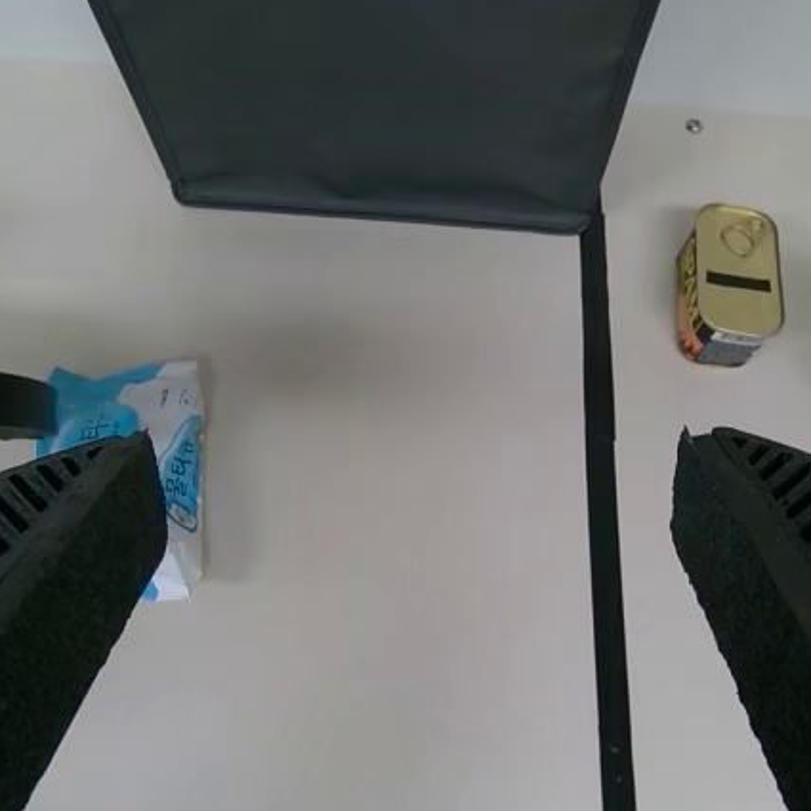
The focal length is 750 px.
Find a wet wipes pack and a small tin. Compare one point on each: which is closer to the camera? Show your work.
Wet wipes pack: at (155, 399), depth ~ 41.6 cm
Small tin: at (727, 294), depth ~ 47.6 cm
Compare the depths: 41.6 < 47.6
Closer: wet wipes pack
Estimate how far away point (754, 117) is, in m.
0.61
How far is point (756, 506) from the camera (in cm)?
9.2
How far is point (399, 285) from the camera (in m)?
0.51
